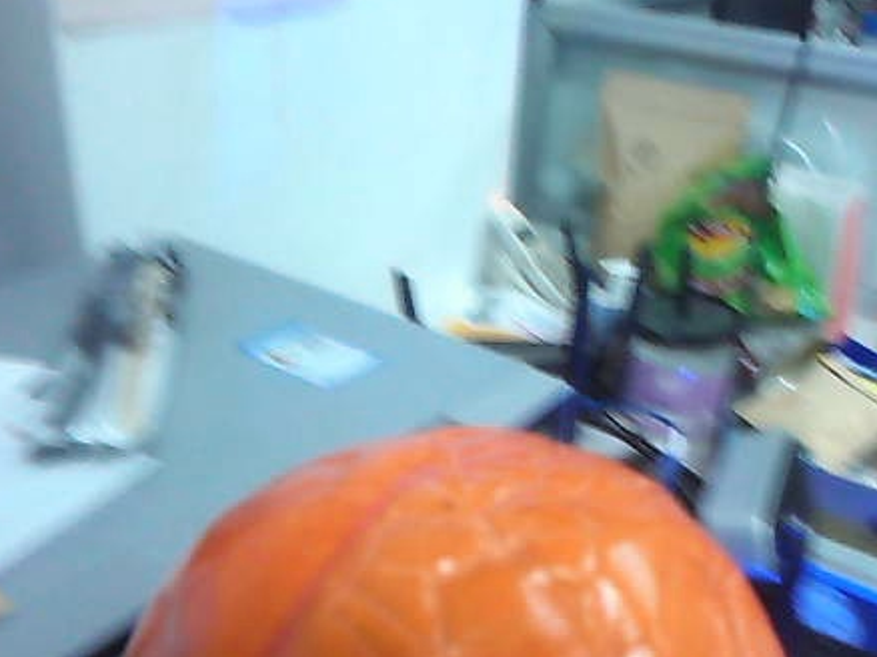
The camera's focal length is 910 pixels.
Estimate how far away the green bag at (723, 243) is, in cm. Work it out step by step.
Actual size ≈ 17.2 cm
Edges: (697, 180), (753, 315)
Apparent size = √((753 - 697)² + (315 - 180)²) = 146 px
Depth = focal length · actual size / apparent size = 910 · 17.2 / 146 = 107.2 cm
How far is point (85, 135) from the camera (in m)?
0.666
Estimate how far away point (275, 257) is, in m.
0.870
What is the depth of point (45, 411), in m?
0.406
